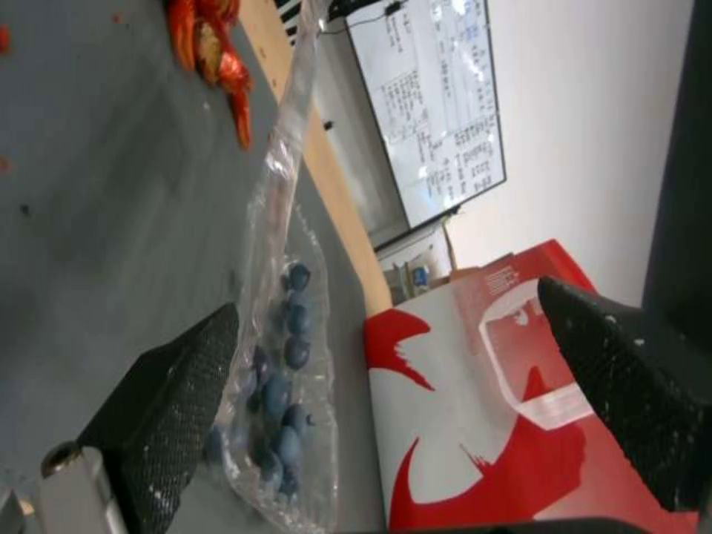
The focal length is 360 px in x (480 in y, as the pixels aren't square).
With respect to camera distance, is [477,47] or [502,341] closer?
[502,341]

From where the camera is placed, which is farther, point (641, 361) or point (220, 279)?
point (220, 279)

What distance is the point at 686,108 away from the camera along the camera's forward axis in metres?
2.846

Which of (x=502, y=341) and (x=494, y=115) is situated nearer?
(x=502, y=341)

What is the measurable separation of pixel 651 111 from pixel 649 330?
12.313ft

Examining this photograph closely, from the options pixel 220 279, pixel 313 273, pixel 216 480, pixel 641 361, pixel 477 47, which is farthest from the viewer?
pixel 477 47

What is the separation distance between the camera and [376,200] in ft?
10.538

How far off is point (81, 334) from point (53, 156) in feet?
0.166

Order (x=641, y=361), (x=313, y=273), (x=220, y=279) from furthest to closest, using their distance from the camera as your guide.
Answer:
(x=313, y=273)
(x=220, y=279)
(x=641, y=361)

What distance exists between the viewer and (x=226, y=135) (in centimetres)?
26.5

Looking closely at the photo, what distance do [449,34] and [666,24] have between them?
158.5 centimetres

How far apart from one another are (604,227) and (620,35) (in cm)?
141.7

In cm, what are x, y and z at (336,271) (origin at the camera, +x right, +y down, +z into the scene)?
(-2.3, -0.1, 44.1)

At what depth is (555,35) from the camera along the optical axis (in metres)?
2.530

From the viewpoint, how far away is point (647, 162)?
312.5 cm

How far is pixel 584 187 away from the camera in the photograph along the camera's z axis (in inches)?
126.49

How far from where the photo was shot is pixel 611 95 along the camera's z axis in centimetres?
278.4

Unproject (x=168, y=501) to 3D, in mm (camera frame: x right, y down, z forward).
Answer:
(-39, 36, 75)

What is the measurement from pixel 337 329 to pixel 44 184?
0.909 ft

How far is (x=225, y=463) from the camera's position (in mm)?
160

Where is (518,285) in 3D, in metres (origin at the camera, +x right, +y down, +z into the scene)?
(0.198, 0.012, 0.436)

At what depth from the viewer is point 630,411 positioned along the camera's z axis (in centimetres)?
8.1

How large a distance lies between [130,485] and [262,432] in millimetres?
139
